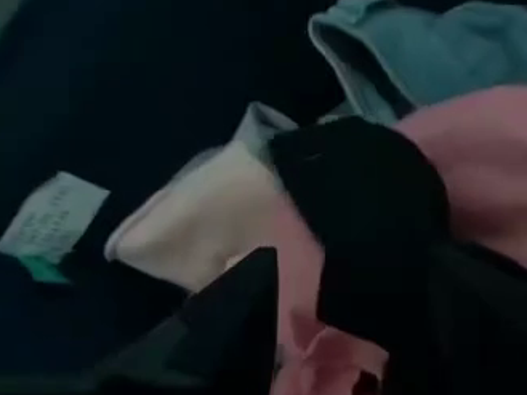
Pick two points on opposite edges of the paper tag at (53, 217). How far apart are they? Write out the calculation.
Actual size ≈ 5.2 cm
Endpoints: (29, 271), (72, 175)
Size in the image = √((72 - 29)² + (271 - 175)²) = 105 px
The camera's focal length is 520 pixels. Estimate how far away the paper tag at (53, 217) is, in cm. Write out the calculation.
Depth = focal length · actual size / size in the image = 520 · 5.2 / 105 = 25.8 cm
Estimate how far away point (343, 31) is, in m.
0.220
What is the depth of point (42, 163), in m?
0.252
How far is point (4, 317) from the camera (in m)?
0.224
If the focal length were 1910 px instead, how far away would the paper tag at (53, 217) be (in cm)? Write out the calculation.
Depth = focal length · actual size / size in the image = 1910 · 5.2 / 105 = 94.6 cm
